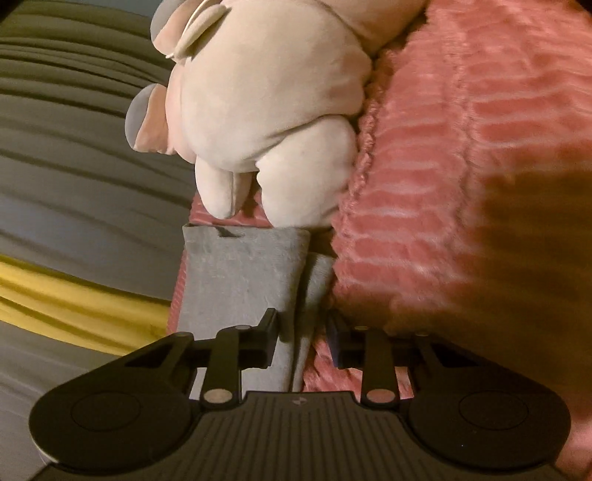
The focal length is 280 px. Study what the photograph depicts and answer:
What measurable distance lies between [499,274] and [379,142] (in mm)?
77

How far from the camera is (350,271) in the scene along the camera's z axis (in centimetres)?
12.3

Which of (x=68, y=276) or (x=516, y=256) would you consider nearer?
(x=516, y=256)

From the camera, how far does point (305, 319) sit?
141mm

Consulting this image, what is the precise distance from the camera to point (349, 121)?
0.12 meters

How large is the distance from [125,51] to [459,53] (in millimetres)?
1463

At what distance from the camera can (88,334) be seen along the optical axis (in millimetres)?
900

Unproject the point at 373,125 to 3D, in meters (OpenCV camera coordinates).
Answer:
(0.034, -0.062, 0.119)

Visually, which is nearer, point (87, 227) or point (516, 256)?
point (516, 256)

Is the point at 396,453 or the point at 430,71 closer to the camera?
the point at 396,453

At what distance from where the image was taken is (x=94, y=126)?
0.83m

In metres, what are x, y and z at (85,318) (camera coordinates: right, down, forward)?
(-0.931, 0.271, 0.893)

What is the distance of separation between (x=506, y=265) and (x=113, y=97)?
1389mm

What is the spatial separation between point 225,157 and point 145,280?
3.667 ft

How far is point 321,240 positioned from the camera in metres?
0.15

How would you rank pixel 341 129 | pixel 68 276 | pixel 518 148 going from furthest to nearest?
pixel 68 276 > pixel 341 129 > pixel 518 148

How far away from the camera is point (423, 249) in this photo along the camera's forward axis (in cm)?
9.5

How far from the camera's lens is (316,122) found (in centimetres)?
10.8

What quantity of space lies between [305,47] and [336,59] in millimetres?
14

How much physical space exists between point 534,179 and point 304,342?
0.13m

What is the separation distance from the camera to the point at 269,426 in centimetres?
4.8

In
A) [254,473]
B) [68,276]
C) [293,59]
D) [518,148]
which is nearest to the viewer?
[254,473]

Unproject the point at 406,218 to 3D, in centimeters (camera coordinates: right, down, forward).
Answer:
(4.0, -1.4, 10.1)
